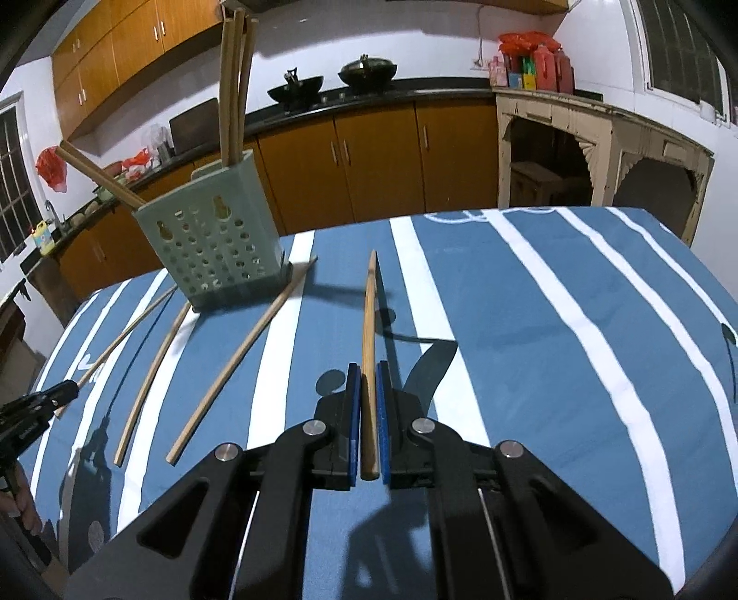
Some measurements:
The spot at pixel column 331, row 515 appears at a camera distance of 0.13 m.
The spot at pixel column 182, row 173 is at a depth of 1.20 m.
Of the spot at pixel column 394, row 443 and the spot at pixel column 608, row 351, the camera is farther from the spot at pixel column 608, row 351.
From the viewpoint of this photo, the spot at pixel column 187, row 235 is 0.23 m away.
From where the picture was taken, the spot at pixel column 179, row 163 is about 1.16 m away.
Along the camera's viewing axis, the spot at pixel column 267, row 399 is 0.20 m out.
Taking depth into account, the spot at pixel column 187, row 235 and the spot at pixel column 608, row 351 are 0.40 m apart.
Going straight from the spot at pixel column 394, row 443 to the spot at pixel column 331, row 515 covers 0.11 m.
